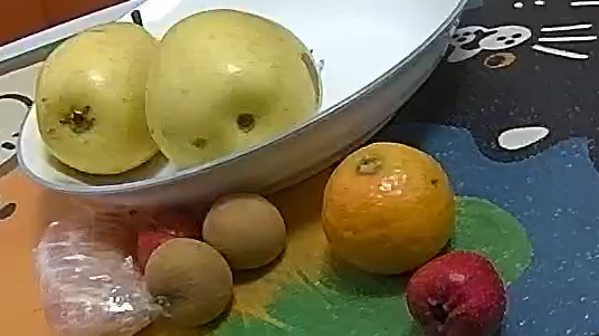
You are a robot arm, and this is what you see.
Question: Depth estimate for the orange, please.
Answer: 0.229 m

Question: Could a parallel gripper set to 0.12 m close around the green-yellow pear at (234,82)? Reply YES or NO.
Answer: YES

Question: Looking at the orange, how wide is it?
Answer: 0.037 m

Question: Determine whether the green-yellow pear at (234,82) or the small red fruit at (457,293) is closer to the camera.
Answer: the small red fruit

